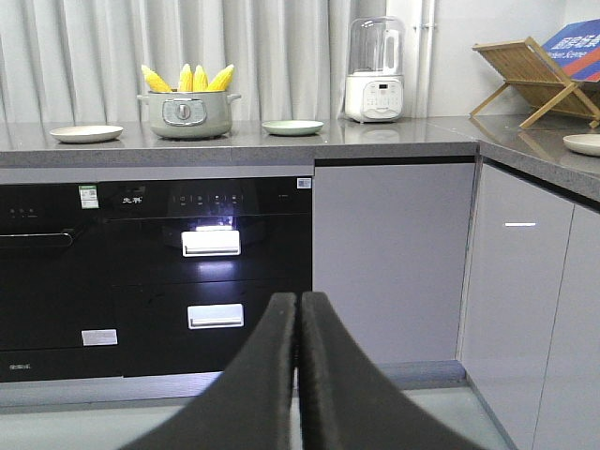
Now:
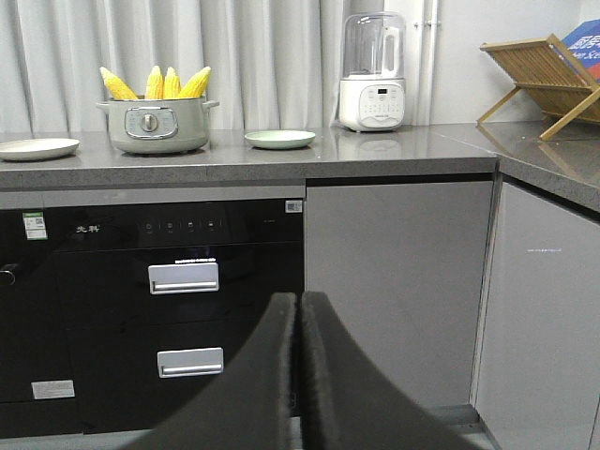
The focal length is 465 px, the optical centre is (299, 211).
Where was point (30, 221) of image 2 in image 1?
[85, 193]
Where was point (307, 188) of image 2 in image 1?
[315, 168]
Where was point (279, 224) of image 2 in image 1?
[292, 198]
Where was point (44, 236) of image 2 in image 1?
[96, 205]
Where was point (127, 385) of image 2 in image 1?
[161, 335]
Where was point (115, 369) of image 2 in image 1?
[152, 321]
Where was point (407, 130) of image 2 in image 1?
[406, 122]
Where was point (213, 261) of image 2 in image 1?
[235, 229]
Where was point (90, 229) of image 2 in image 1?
[134, 200]
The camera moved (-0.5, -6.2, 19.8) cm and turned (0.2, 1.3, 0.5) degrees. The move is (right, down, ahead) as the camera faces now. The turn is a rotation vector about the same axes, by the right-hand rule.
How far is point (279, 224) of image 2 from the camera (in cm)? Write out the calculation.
Same point in image 1: (292, 198)
Lens distortion: small
Without the rotation = (292, 198) rotated by (-0.2, -1.3, -0.5) degrees = (281, 200)
Disparity in y = 200 − 224 = -24 px
Pixels from centre = 200 − 211 = -11 px
Depth = (focal length × move down − pixels from centre × move ahead) ÷ disparity = (465 × (-6.2) − (-11) × 19.8) ÷ (-24) = (-2883 − (-217.8)) ÷ (-24) = -2665.2 ÷ (-24) = 111.0 cm
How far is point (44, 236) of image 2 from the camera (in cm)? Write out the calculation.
Same point in image 1: (96, 205)
Lens distortion: small
Without the rotation = (96, 205) rotated by (-0.2, -1.3, -0.5) degrees = (83, 208)
Disparity in x = 83 − 44 = 39 px
Pixels from centre = 83 − 299 = -216 px
Depth = (focal length × move right − pixels from centre × move ahead) ÷ disparity = (465 × (-0.5) − (-216) × 19.8) ÷ 39 = (-232.5 − (-4276.8)) ÷ 39 = 4044.3 ÷ 39 = 103.7 cm
